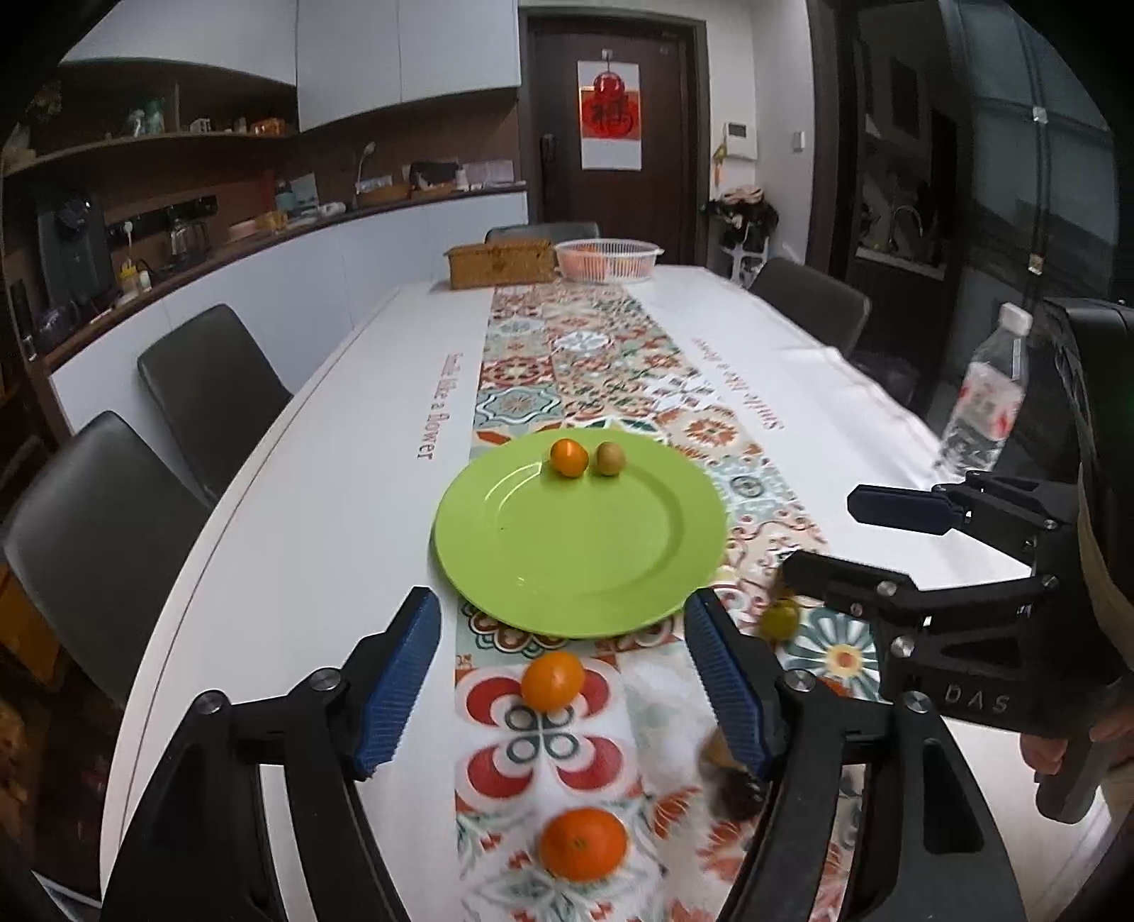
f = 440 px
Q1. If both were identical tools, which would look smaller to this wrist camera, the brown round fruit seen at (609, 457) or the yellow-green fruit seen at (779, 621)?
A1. The brown round fruit.

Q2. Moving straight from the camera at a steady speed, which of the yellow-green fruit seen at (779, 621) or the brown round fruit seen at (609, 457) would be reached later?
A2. The brown round fruit.

